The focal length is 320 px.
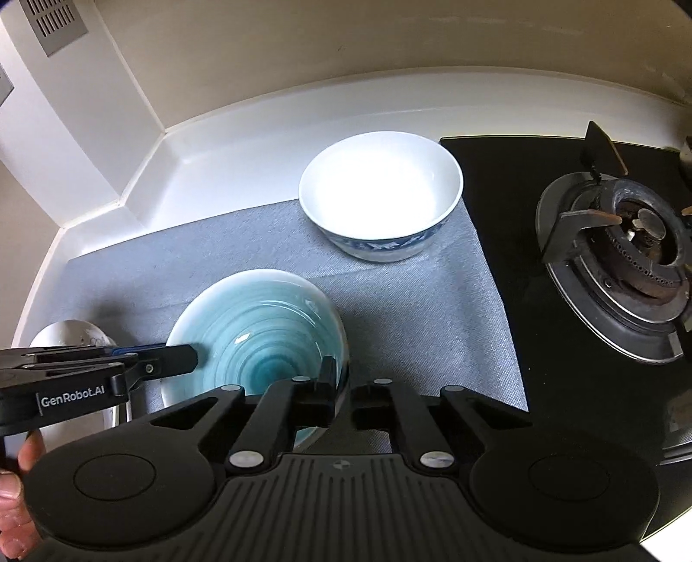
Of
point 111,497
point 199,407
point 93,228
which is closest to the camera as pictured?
point 111,497

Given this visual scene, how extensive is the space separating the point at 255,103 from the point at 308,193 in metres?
0.24

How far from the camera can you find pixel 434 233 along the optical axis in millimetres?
204

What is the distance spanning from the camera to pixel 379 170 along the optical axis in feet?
0.83

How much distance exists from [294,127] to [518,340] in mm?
367

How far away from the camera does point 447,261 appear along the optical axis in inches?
9.11

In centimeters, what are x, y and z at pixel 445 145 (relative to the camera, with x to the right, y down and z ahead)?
(10.9, -16.0, 31.2)

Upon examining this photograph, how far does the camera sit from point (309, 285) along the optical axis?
0.555 ft

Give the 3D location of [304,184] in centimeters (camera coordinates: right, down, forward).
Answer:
(-3.0, -7.9, 22.6)

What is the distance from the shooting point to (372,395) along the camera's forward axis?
0.10 m

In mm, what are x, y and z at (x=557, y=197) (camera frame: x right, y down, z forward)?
(200, -89, 245)

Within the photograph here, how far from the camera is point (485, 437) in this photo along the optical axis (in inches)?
2.42

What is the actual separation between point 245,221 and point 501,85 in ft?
1.18

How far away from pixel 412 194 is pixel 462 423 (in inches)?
8.19

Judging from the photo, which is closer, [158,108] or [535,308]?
[535,308]

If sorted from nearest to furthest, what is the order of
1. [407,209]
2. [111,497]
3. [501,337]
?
[111,497] → [501,337] → [407,209]

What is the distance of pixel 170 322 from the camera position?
10.17 inches

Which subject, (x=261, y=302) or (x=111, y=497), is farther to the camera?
(x=261, y=302)

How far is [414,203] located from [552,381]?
16.9cm

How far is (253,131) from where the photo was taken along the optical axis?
388 millimetres

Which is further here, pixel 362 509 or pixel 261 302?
pixel 261 302

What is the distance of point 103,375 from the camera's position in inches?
4.60

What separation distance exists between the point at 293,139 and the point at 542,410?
1.296 feet
